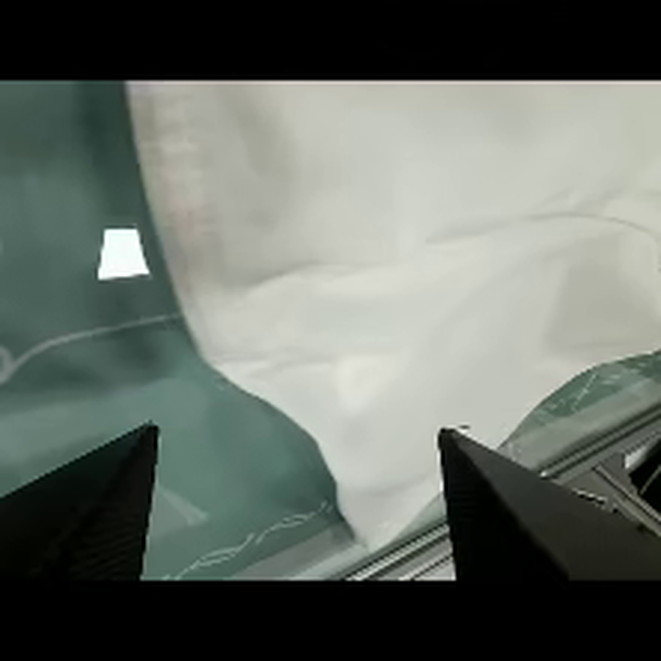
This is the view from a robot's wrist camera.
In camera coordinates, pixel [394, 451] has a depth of 28.9 cm.
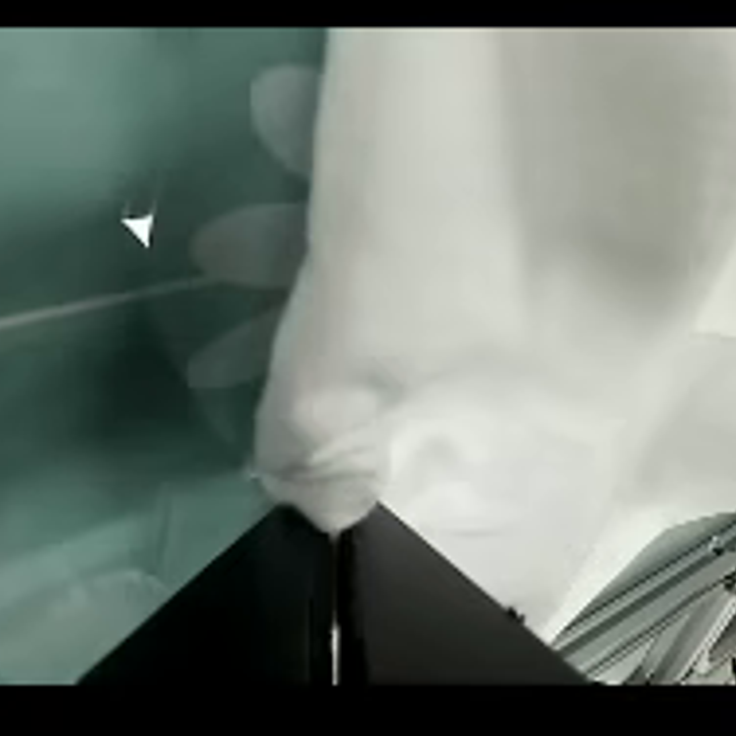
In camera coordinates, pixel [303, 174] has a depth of 12.9 cm.
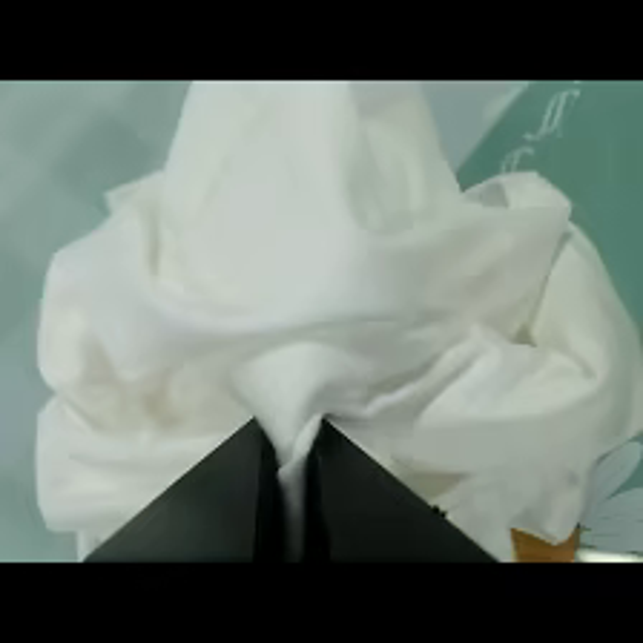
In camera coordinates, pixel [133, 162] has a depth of 30.1 cm.
